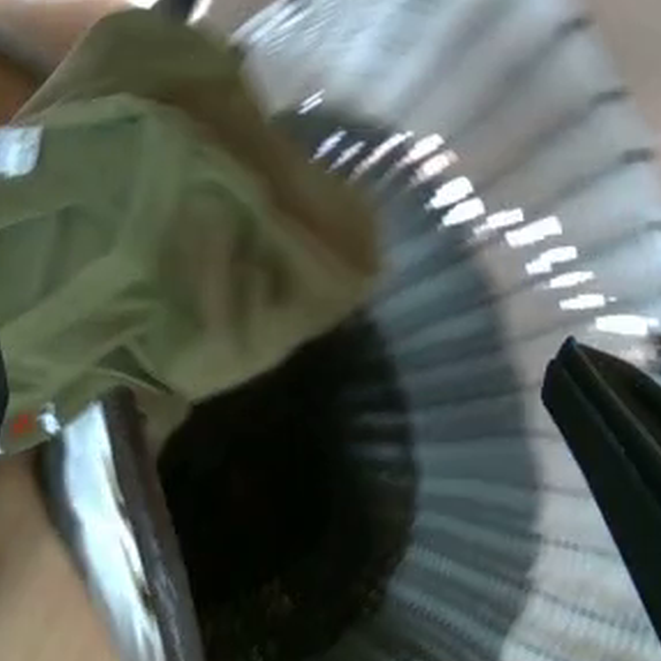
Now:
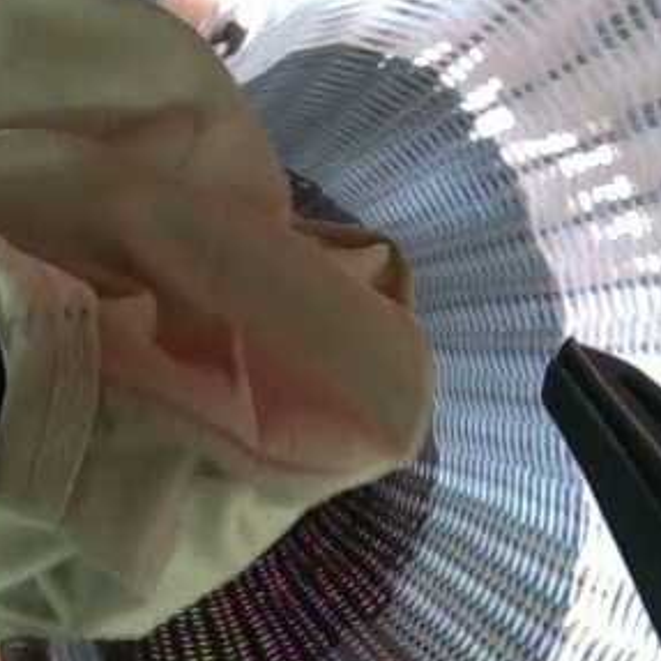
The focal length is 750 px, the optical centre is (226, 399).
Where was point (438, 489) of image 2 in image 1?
[422, 478]
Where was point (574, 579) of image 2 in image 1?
[537, 525]
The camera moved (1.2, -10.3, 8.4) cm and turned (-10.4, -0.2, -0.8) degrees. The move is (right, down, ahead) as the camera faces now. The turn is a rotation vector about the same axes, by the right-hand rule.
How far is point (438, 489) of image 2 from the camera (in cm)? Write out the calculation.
Match in image 1: (422, 478)
Lens distortion: small
With the camera's turn undone = (422, 478) rotated by (10.4, 0.2, 0.8) degrees = (424, 344)
Parallax in y = 344 - 489 = -145 px
Pixels from centre = 344 - 399 = -55 px
Depth = (focal length × move down - pixels from centre × move ahead) / parallax = (750 × (-10.3) - (-55) × 8.4) / (-145) = (-7725 - (-462)) / (-145) = -7263 / (-145) = 50.1 cm
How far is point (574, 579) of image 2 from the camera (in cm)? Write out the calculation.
Match in image 1: (537, 525)
Lens distortion: small
With the camera's turn undone = (537, 525) rotated by (10.4, 0.2, 0.8) degrees = (535, 392)
Parallax in y = 392 - 579 = -187 px
Pixels from centre = 392 - 399 = -7 px
Depth = (focal length × move down - pixels from centre × move ahead) / parallax = (750 × (-10.3) - (-7) × 8.4) / (-187) = (-7725 - (-58.8)) / (-187) = -7666.2 / (-187) = 41.0 cm
